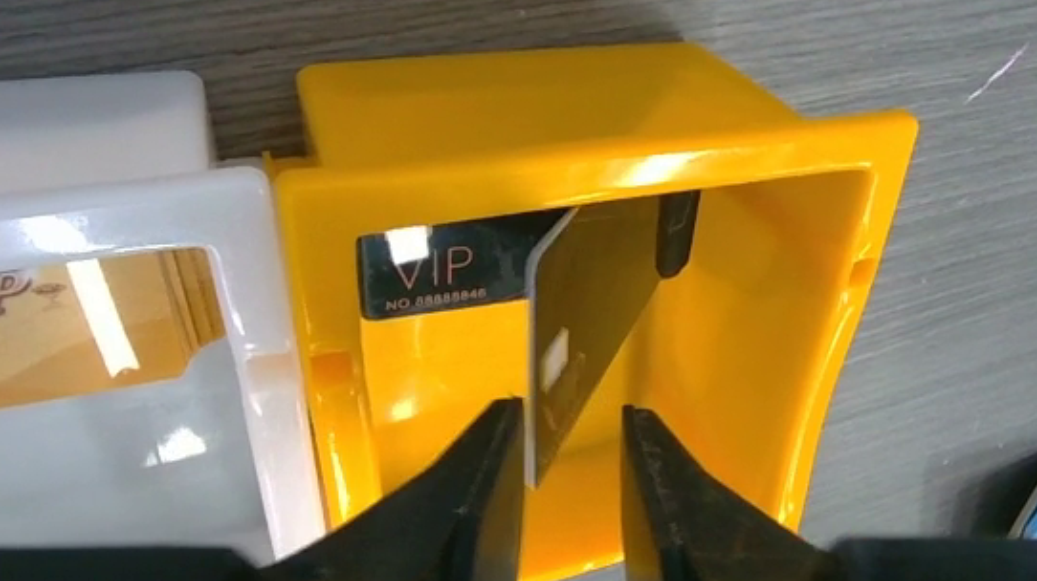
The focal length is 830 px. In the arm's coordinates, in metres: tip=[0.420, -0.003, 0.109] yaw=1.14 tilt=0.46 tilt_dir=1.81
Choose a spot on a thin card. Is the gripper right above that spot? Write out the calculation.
Thin card: pixel (592, 264)
Going straight down, the gripper lands at: (476, 251)
Gap right in the image ≈ 0.020 m
Gap up in the image ≈ 0.007 m
Image right, in the arm's axes = (cos(yaw), sin(yaw)) = (cos(1.14), sin(1.14)) = (0.418, 0.909)
Image up, in the arm's axes = (-sin(yaw), cos(yaw)) = (-0.909, 0.418)
Move = gap right × image right + gap up × image up = 0.020 × (0.418, 0.909) + 0.007 × (-0.909, 0.418) = (0.002, 0.021) m
New position = tip + move = (0.420, -0.003) + (0.002, 0.021) = (0.422, 0.018) m
Distance to move = √(0.002² + 0.021²) = 0.021 m
Lined up (within 0.02 m)? 0.021 ≥ 0.02, so no
